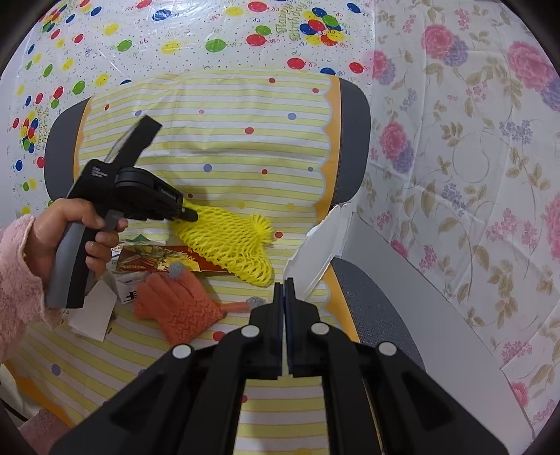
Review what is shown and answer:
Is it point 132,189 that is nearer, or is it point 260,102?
point 132,189

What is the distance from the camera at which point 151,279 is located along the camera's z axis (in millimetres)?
221

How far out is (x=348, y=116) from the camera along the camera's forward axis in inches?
13.04

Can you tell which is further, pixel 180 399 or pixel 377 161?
pixel 377 161

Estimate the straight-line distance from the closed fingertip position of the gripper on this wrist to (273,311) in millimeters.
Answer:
36

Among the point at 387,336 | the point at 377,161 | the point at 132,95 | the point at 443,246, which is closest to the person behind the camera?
the point at 387,336

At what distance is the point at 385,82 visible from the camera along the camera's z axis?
17.80 inches

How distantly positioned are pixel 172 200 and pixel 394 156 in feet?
1.77

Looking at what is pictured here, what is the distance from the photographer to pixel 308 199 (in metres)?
0.38

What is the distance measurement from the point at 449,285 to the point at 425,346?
169 millimetres

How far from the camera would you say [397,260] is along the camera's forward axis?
0.52 meters

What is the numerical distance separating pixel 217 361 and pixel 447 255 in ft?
1.56

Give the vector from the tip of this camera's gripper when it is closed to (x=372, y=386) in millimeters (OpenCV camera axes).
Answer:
(33, 19, -70)

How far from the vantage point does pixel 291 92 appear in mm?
326

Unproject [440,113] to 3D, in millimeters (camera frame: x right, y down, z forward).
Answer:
(352, -270, 314)

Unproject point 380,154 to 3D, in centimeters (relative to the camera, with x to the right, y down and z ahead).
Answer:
(29.5, -23.8, 54.7)

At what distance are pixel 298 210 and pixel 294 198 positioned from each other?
26 mm

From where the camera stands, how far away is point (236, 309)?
245 millimetres

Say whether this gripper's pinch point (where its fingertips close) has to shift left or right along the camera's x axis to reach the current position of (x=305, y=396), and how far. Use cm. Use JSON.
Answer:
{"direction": "right", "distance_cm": 2.3}

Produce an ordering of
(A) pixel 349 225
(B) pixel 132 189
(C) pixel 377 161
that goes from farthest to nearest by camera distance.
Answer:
(A) pixel 349 225
(C) pixel 377 161
(B) pixel 132 189

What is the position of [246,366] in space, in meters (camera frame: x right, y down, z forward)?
(-0.012, 0.046, 0.066)

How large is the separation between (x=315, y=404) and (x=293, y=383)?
3.2 cm

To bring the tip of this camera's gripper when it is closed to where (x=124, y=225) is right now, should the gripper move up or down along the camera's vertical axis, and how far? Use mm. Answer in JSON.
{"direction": "up", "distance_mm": 48}

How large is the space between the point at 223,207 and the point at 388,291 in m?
0.49

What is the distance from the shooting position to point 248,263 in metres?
0.30

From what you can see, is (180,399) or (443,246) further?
(443,246)

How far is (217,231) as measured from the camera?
302 mm
